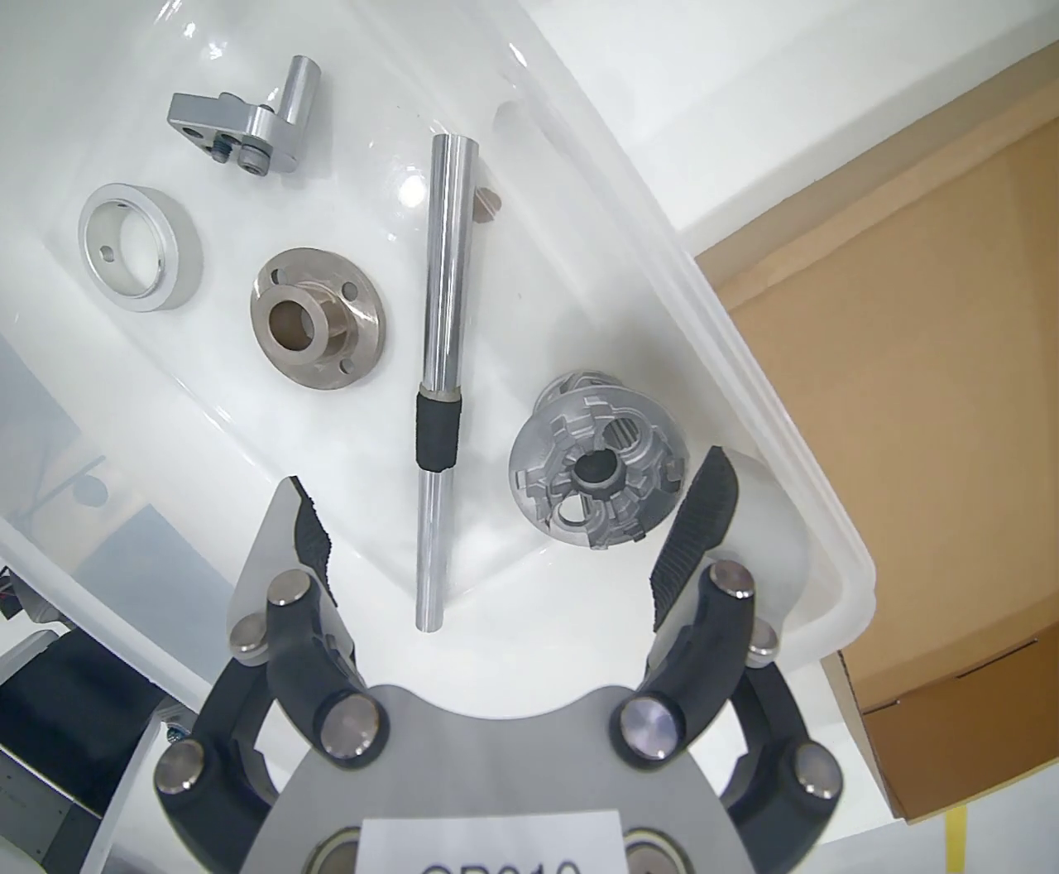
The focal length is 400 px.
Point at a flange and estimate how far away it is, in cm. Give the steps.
Location: (318, 317)
Edges: (317, 250), (317, 388)
Size in the image = 388 - 250 = 138 px
Actual size ~ 5.8 cm
Distance from the camera = focal length * actual size / size in the image = 400 * 5.8 / 138 = 16.8 cm
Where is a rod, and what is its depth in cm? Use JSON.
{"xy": [453, 156], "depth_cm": 14.6}
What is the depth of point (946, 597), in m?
0.207
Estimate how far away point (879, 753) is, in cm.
21.8
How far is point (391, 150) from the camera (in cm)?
15.2
